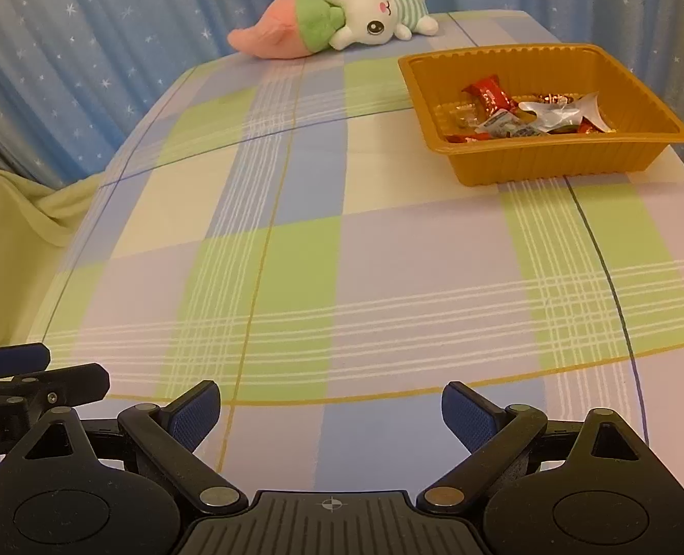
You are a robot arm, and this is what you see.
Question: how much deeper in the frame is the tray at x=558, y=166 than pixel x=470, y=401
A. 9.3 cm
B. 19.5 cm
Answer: B.

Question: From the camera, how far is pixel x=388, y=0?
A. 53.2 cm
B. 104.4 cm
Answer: A.

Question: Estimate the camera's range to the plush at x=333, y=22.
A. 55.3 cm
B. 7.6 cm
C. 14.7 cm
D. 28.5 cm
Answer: A.

